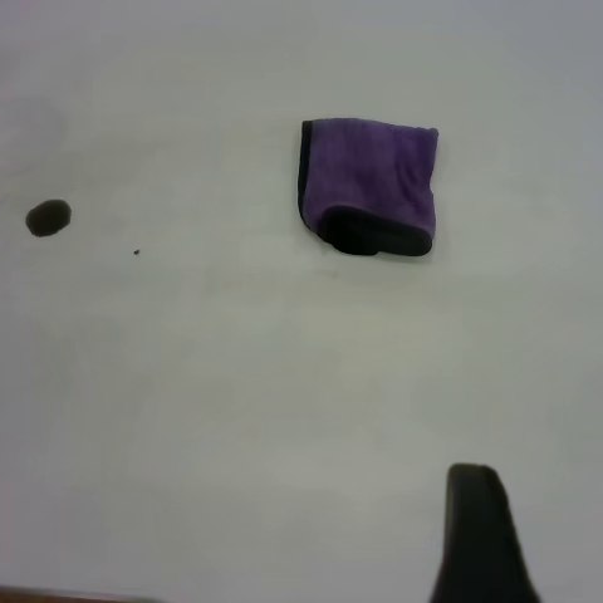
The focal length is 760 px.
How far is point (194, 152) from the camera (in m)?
0.627
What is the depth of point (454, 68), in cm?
66.8
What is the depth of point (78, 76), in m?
0.678
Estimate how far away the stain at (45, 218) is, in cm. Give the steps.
True span: about 3.5 cm
Edges: (27, 228), (69, 207)
Apparent span = sqrt((69 - 27)^2 + (228 - 207)^2) = 47 px
Distance from the camera = focal length * true span / apparent span = 760 * 3.5 / 47 = 56.6 cm
